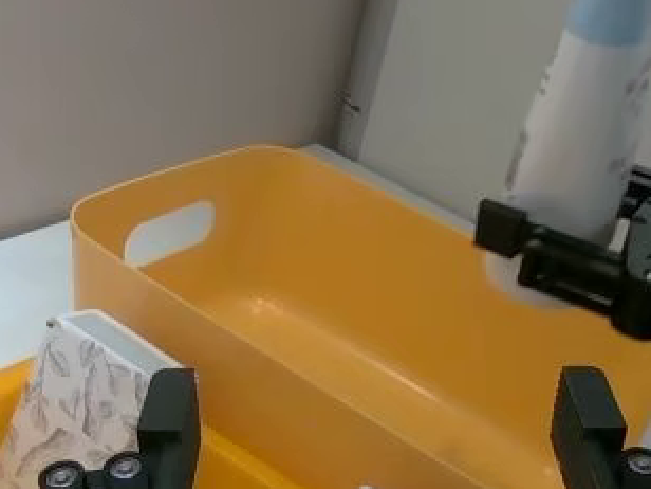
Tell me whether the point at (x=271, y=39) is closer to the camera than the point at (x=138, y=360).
No.
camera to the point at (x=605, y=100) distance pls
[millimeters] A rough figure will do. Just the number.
280
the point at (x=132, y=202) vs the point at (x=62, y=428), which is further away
point at (x=132, y=202)
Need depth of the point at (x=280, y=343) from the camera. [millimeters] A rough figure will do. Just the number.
552
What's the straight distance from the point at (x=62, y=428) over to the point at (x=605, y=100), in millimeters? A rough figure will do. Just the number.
252
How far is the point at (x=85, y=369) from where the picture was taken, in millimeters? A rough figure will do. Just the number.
350
